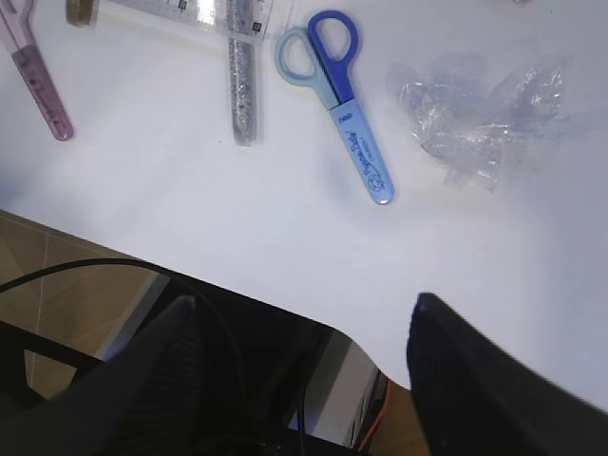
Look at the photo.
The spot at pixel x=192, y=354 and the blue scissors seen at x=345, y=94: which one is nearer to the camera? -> spot at pixel x=192, y=354
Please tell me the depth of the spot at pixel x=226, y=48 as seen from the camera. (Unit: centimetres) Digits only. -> 30.5
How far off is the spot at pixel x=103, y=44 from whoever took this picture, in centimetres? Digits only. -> 32.5
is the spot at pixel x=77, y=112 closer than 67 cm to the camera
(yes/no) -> yes
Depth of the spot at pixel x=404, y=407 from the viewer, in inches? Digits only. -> 44.6
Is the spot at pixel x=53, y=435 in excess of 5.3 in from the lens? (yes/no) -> no
